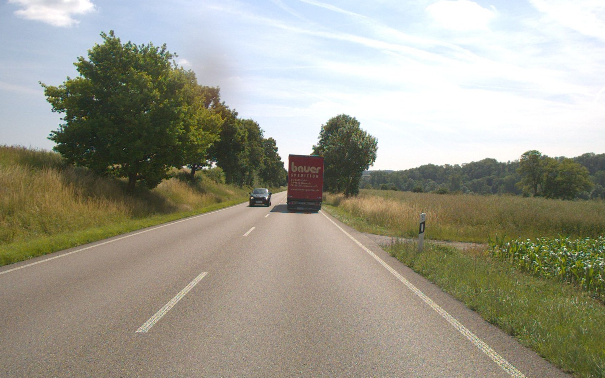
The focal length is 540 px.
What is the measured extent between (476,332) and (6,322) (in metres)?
5.25

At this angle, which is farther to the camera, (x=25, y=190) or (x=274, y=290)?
(x=25, y=190)

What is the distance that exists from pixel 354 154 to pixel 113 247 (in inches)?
1859

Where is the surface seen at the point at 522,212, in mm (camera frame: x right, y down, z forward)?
(9525, 963, 23314)

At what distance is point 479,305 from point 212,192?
54537mm

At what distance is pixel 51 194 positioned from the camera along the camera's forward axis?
20.1 meters

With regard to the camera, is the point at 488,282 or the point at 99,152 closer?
the point at 488,282

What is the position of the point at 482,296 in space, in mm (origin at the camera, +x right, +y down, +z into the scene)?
(2394, 1357, 7159)

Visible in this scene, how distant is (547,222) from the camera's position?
22566mm

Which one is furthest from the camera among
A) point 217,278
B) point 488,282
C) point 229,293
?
point 217,278

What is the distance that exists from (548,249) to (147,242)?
11.1m

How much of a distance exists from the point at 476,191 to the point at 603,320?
25.8m

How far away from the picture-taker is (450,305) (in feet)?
24.1

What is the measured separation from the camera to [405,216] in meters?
24.6

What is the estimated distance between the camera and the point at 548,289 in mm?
8975

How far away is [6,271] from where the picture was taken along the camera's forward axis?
32.6ft

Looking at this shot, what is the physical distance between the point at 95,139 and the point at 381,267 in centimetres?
2344

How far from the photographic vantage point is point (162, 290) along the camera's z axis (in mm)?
8242

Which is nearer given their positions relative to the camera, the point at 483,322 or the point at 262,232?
the point at 483,322

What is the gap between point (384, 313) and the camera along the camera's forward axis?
6734mm

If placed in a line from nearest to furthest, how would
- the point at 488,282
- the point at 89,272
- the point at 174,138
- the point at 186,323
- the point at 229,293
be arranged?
the point at 186,323
the point at 229,293
the point at 488,282
the point at 89,272
the point at 174,138

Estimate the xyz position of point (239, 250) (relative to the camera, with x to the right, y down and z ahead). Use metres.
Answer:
(-1.59, 1.46, 13.61)

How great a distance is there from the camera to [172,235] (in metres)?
17.5
